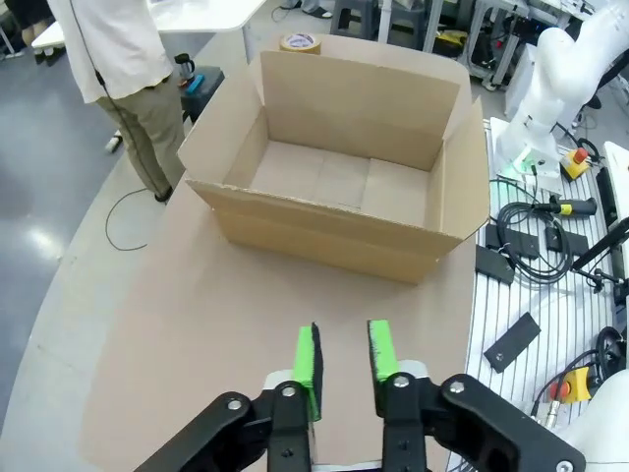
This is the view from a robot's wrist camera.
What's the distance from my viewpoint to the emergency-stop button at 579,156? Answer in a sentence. In this image, the depth of the emergency-stop button at 579,156 is roughly 82.5 centimetres.
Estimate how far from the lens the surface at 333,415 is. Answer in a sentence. Judging by eye, the surface at 333,415 is 49.1 centimetres from the camera.
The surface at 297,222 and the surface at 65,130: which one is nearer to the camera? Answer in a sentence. In the depth comparison of the surface at 297,222 and the surface at 65,130, the closer one is the surface at 297,222.
